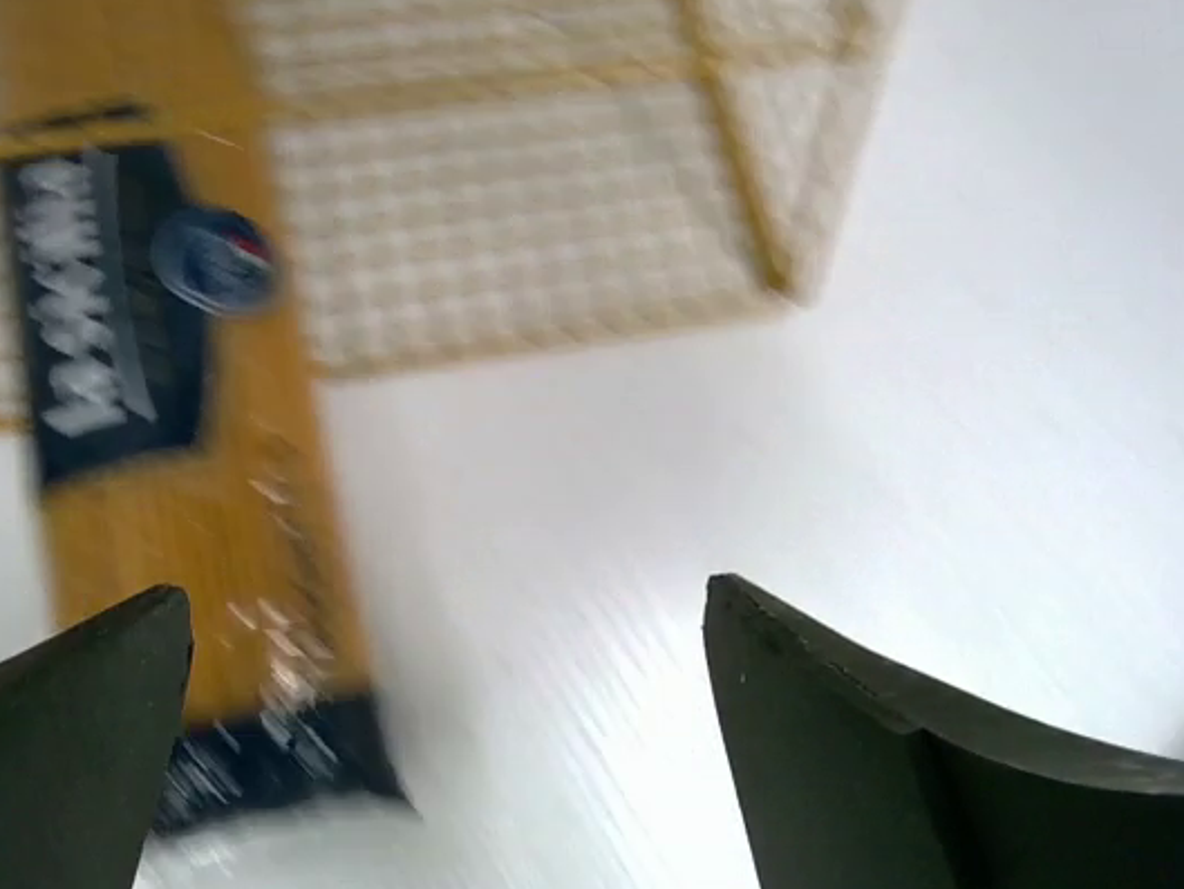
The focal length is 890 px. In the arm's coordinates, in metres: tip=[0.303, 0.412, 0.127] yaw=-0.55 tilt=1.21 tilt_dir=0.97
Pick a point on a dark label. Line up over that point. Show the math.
Dark label: pixel (160, 370)
Spot straight below the gripper: (422, 680)
Offset right in the image ~ -0.069 m
Offset up in the image ~ 0.072 m
Image right, in the arm's axes = (cos(yaw), sin(yaw)) = (cos(-0.55), sin(-0.55)) = (0.853, -0.523)
Image up, in the arm's axes = (-sin(yaw), cos(yaw)) = (0.523, 0.853)
Move = offset right * image right + offset up * image up = -0.069 * (0.853, -0.523) + 0.072 * (0.523, 0.853) = (-0.021, 0.098) m
Goal = tip + move = (0.303, 0.412) + (-0.021, 0.098) = (0.282, 0.510) m
Distance to move = sqrt((-0.021)**2 + 0.098**2) = 0.100 m
Lined up to begin with (within 0.02 m)? 0.100 >= 0.02, so no
